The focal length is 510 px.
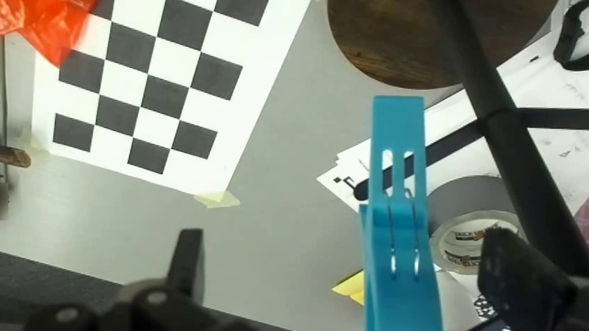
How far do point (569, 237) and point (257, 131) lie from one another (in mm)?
339

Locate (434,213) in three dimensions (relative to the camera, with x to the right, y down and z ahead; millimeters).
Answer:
(140, 49, 537)

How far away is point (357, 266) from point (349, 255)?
24 mm

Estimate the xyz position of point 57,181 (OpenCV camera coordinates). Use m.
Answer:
(-0.273, 0.018, 0.568)

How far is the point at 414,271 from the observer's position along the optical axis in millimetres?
193

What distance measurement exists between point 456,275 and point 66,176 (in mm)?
468

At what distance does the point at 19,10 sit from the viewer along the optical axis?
1.337ft

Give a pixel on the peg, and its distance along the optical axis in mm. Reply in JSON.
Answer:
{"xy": [403, 313], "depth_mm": 186}

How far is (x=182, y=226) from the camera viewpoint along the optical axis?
61.1cm

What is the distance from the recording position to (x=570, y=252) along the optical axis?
20.6 cm

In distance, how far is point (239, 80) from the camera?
1.550 ft

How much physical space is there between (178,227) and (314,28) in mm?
303

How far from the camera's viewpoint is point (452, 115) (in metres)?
0.489

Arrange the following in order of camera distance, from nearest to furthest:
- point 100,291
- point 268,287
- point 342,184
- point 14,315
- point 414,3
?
point 414,3, point 342,184, point 268,287, point 100,291, point 14,315

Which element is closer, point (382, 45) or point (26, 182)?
point (382, 45)

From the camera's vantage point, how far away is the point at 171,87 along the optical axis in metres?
0.480

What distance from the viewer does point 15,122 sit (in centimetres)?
51.4

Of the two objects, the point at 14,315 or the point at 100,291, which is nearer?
the point at 100,291
